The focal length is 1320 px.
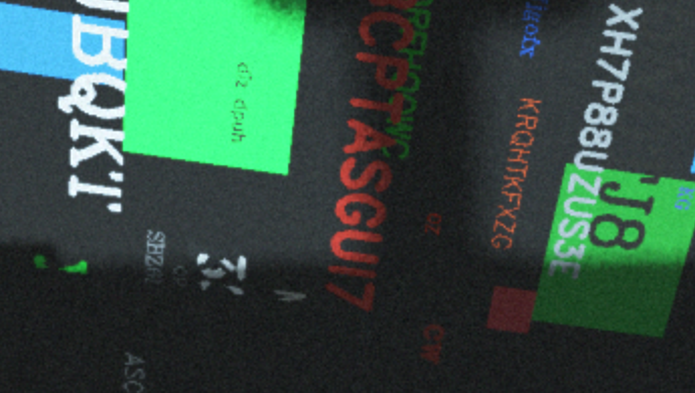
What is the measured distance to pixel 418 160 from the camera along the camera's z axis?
16.3cm

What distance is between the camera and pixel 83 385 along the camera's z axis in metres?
0.19

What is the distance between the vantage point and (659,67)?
0.15 m

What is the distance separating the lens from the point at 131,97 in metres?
0.16

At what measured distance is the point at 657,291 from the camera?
0.17 meters

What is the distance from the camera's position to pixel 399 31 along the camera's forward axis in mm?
154

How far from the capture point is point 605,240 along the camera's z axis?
0.17 metres

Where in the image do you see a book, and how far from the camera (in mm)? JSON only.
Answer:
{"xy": [522, 111], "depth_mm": 158}
